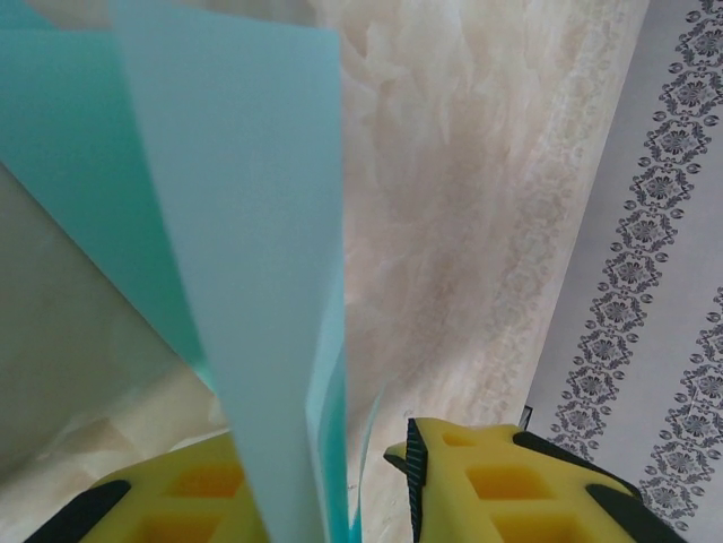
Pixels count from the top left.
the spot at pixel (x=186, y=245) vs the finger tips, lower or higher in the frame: higher
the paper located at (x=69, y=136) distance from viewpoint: 7.0cm
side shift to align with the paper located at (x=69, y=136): left: 4.6cm
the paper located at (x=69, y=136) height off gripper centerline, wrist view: up: 6.1cm
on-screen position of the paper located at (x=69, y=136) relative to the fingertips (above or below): above
